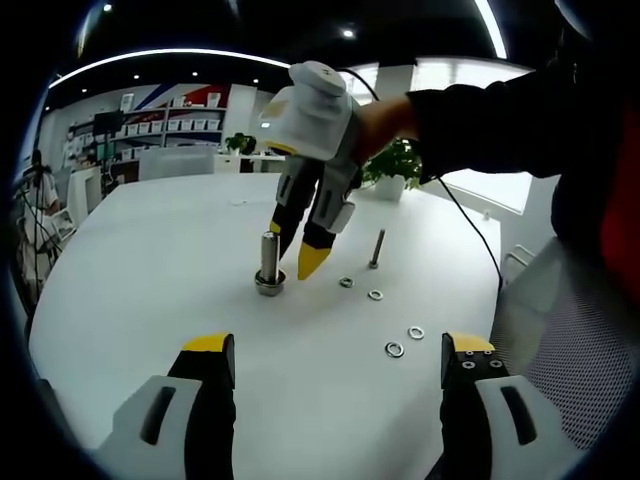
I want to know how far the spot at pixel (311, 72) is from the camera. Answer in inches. 4.1 inches
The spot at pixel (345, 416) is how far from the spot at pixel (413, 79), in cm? 357.6 centimeters
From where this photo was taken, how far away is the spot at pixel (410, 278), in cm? 31.8 centimeters
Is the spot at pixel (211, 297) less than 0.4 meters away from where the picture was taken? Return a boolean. true
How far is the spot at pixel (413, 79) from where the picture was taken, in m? 2.272 meters
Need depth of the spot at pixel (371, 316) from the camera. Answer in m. 0.224 meters
